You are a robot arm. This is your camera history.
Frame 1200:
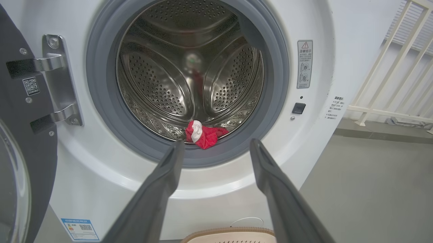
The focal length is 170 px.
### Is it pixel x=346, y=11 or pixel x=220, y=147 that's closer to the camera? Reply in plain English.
Pixel x=346, y=11, by the look of it.

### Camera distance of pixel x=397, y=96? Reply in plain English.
Roughly 122.8 centimetres from the viewpoint.

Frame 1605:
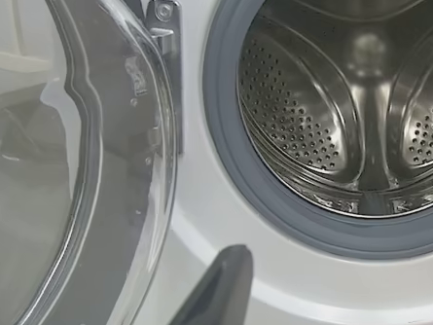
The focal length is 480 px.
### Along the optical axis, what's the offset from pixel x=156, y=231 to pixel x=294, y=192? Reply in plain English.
Something like 19.2 centimetres.

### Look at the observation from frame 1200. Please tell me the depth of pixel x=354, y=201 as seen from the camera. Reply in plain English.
72.5 centimetres or so.

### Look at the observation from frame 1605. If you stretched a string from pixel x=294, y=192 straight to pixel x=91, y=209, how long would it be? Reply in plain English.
That's roughly 21.9 centimetres.

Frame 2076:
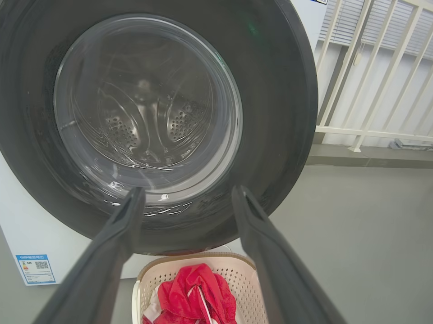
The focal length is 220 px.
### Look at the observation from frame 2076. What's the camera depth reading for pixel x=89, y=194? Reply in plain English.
Roughly 38.3 centimetres from the viewpoint.

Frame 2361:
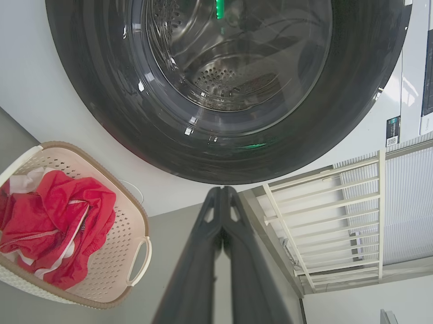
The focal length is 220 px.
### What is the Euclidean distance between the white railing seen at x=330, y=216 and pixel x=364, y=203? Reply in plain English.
That's roughly 26.0 centimetres.

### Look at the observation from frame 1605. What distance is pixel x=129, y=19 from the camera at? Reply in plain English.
Close to 26.5 centimetres.

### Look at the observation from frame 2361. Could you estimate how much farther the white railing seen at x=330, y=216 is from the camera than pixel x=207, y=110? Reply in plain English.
Around 125.9 centimetres, I think.

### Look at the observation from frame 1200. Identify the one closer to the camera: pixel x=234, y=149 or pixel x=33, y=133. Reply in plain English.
It looks like pixel x=33, y=133 is nearer.

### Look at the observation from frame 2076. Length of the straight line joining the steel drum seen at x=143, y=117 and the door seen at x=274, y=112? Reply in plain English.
Roughly 23.8 centimetres.

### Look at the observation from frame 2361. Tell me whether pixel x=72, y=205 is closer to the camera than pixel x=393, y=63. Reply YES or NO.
NO

